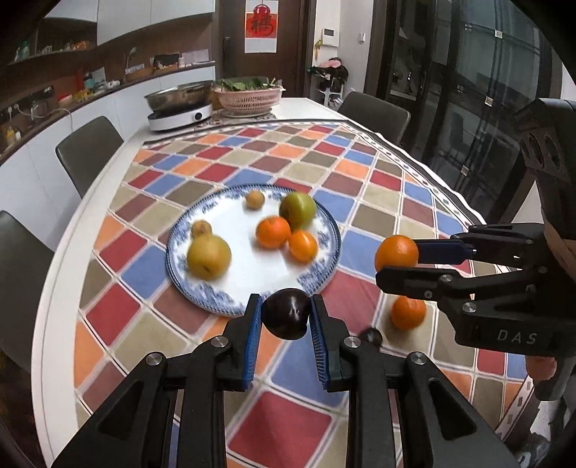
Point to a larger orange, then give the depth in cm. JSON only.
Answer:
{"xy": [409, 312], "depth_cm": 18.5}

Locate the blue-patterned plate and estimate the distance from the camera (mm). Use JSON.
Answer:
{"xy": [223, 306], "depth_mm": 205}

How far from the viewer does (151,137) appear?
599 millimetres

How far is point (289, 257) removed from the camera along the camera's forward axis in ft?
0.859

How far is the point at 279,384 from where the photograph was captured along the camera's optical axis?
168 millimetres

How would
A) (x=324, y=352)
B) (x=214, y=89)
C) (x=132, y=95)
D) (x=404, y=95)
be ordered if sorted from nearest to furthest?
(x=324, y=352), (x=214, y=89), (x=132, y=95), (x=404, y=95)

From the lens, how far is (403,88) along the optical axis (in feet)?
6.257

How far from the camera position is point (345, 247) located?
0.282 metres

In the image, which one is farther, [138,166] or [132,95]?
[132,95]

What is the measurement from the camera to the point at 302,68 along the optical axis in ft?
5.880

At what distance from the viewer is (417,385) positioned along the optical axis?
50 mm

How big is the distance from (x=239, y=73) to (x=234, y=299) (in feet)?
7.856

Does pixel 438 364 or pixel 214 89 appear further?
pixel 214 89

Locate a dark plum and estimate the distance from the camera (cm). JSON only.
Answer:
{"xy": [287, 314], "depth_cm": 10.6}

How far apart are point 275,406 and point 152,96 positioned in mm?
873

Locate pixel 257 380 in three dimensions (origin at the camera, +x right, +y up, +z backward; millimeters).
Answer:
(-25, -120, -169)

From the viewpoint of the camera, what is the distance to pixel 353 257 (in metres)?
0.271

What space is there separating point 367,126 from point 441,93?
0.904 m

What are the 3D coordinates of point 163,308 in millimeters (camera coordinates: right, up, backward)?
(-134, -70, -210)

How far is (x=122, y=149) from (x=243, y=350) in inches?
31.60
